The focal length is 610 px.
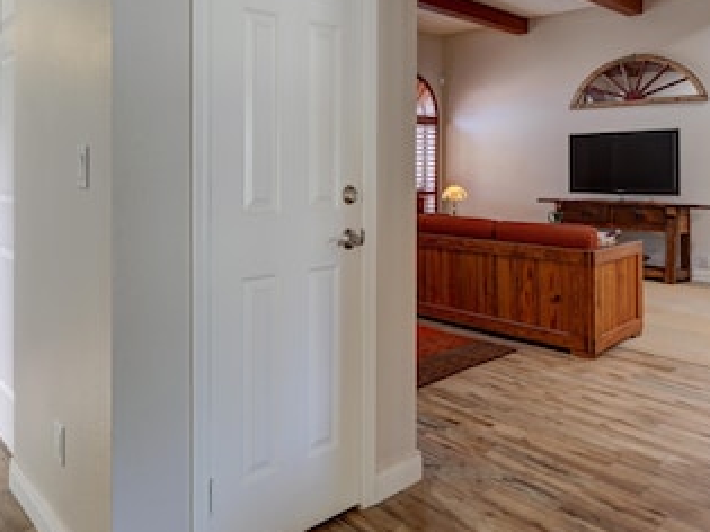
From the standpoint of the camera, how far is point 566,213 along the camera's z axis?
723 centimetres

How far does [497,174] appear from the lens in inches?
317

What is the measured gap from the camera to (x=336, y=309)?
6.91 feet

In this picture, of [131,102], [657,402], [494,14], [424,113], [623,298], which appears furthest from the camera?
[424,113]

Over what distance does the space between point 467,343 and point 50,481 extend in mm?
2821

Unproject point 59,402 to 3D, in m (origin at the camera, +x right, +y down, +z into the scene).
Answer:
(-0.90, 0.41, 1.79)

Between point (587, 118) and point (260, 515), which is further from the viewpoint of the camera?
point (587, 118)

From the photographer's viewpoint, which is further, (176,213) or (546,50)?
(546,50)

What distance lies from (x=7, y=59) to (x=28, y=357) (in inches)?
47.9

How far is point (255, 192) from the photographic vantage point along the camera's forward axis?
178cm

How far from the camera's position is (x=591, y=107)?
7205mm

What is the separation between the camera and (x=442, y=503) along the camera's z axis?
234cm

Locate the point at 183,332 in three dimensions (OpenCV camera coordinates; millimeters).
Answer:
(-467, 177, 1626)

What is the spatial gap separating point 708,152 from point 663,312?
86.1 inches

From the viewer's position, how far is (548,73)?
24.4 ft

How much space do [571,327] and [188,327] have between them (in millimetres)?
2979

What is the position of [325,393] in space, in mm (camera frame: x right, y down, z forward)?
(-115, 410, 2110)

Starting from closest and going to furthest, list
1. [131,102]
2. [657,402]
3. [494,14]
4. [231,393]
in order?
[131,102]
[231,393]
[657,402]
[494,14]

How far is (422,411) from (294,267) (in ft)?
4.70

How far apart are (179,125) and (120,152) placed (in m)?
0.19

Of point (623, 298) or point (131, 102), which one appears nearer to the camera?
point (131, 102)

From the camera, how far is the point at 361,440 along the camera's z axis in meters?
2.24

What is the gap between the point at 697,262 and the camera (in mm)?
6853
